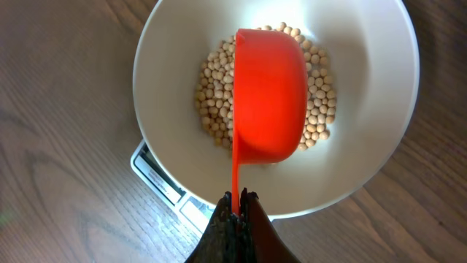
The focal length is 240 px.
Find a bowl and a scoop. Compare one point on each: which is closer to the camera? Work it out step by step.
Bowl: pixel (362, 28), depth ≈ 14.6 cm
Scoop: pixel (270, 77), depth ≈ 9.3 cm
Comparison: 9.3 < 14.6
Closer: scoop
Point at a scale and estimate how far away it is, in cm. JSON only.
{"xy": [193, 212], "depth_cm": 24.3}
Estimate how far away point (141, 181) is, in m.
0.28
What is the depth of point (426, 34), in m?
0.21
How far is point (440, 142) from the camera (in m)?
0.20
